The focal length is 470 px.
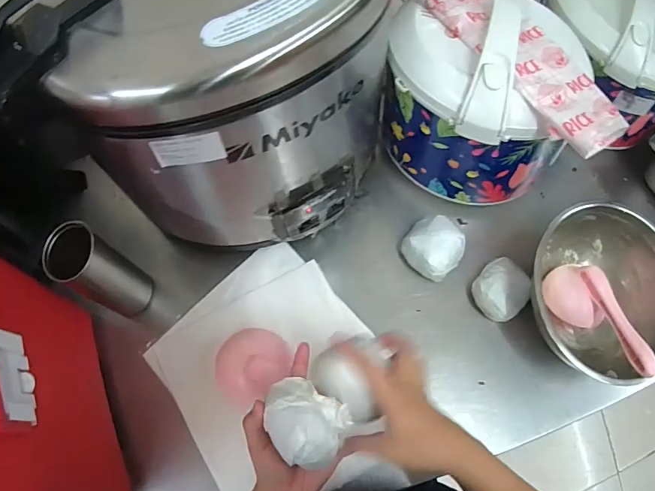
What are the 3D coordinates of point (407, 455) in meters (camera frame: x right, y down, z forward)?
(0.068, 0.178, 0.362)

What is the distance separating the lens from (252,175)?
567 mm

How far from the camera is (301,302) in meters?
0.589

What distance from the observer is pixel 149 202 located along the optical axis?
21.68 inches

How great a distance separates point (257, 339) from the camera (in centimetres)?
53.7

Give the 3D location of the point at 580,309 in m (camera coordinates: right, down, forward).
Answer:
(0.322, 0.073, 0.525)

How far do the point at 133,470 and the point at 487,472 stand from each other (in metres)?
0.461

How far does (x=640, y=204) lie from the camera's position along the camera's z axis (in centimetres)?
63.8

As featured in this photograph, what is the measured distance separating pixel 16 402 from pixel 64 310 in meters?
0.196

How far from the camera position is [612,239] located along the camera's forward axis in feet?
1.850

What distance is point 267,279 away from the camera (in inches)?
23.83

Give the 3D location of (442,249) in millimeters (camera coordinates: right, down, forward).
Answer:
(146, 3, 582)

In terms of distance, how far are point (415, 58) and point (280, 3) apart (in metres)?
0.198

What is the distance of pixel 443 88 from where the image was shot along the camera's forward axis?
0.461m

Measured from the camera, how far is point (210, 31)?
31.5cm
